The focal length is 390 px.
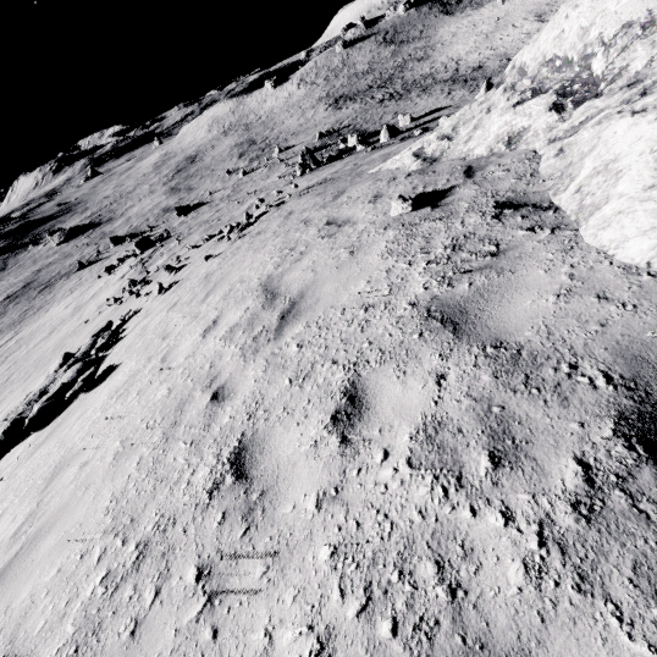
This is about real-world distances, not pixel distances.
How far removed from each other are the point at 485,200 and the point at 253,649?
5.15m

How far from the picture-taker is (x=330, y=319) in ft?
14.8

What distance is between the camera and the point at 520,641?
154cm

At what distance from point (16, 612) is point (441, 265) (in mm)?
4990

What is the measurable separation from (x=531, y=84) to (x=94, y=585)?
947 centimetres

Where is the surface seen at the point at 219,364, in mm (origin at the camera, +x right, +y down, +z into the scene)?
(-1442, 470, 5226)

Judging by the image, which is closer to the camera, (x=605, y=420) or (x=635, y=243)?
(x=605, y=420)

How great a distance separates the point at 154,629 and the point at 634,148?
5.35 metres

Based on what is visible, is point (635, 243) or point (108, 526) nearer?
point (635, 243)

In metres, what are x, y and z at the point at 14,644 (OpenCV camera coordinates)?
(-2.43, 2.44, 3.14)

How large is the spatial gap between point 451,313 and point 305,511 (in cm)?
197

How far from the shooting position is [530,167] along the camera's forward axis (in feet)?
17.5

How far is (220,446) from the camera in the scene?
3.72 m

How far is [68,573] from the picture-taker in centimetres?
346

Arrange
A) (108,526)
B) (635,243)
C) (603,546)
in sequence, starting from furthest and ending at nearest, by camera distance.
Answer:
(108,526)
(635,243)
(603,546)

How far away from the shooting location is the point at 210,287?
30.1 ft

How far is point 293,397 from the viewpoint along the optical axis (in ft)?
12.1

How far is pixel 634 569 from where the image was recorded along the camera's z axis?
5.00ft

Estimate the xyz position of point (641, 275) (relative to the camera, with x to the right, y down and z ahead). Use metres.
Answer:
(2.19, -0.37, 2.67)

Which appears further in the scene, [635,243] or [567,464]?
[635,243]

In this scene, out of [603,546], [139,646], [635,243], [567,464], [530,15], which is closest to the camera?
[603,546]

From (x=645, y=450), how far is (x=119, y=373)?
28.4ft

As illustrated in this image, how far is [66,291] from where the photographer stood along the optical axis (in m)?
41.2
